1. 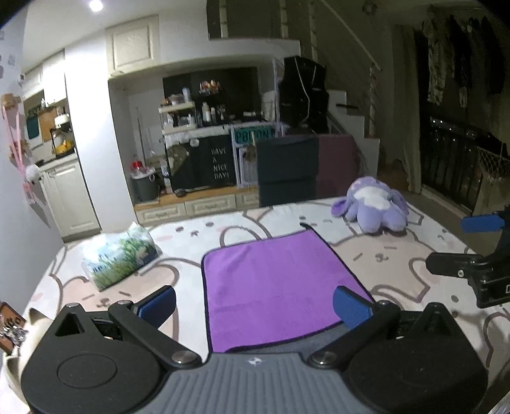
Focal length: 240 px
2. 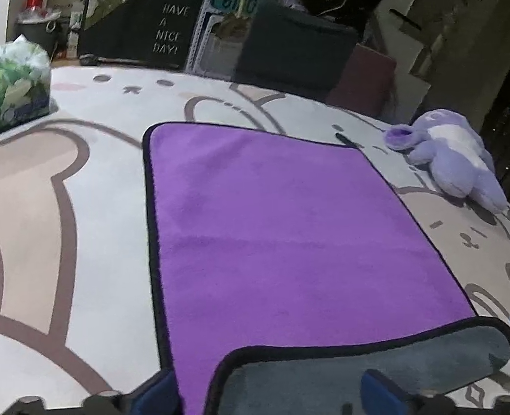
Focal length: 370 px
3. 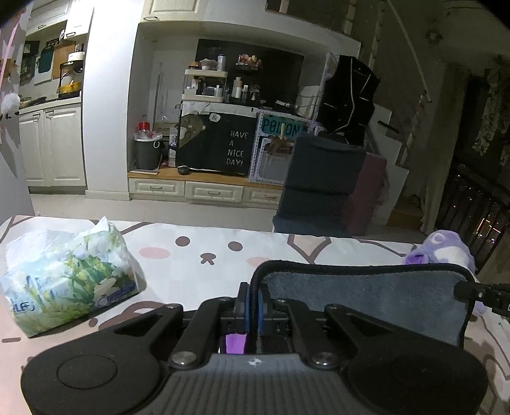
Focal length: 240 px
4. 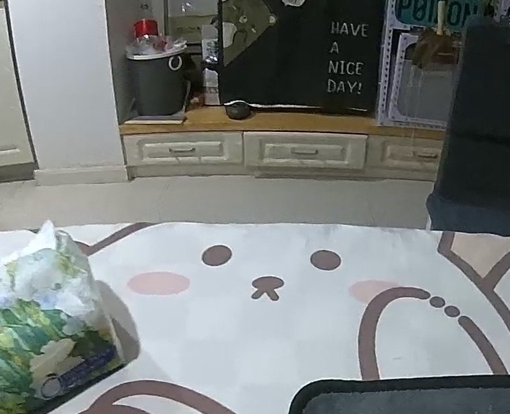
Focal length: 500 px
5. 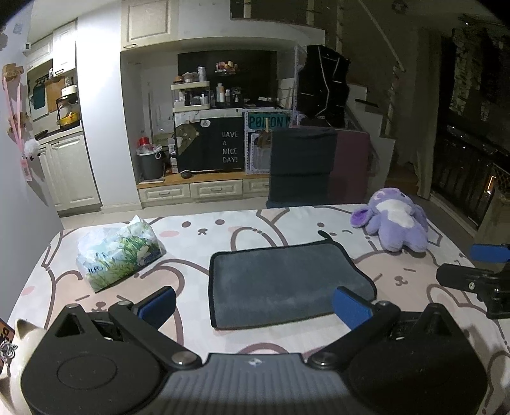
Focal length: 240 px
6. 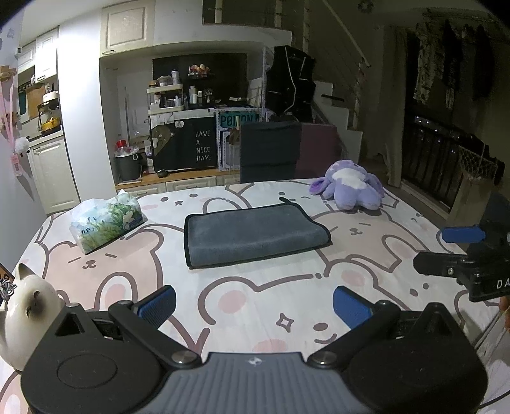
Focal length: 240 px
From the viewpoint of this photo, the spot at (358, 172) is 0.67 m away.
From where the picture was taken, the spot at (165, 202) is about 0.65 m away.
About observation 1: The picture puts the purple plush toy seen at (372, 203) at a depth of 0.58 m.
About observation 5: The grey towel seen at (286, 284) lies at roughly 0.43 m from the camera.
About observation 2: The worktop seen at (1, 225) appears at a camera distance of 0.22 m.
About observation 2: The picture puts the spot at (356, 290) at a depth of 0.27 m.
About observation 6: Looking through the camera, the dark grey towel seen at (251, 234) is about 0.51 m away.
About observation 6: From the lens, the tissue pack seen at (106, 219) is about 0.46 m away.
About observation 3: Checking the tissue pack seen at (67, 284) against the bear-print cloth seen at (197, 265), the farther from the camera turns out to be the bear-print cloth.
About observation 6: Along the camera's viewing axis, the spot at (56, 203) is 1.85 m out.
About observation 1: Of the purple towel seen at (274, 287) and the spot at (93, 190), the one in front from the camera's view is the purple towel seen at (274, 287).
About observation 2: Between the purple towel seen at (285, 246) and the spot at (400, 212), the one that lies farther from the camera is the spot at (400, 212).
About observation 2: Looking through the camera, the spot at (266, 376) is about 0.17 m away.
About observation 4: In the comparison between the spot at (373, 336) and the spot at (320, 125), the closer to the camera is the spot at (373, 336).
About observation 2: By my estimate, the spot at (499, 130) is 2.58 m from the camera.
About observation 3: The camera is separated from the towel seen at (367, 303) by 0.19 m.
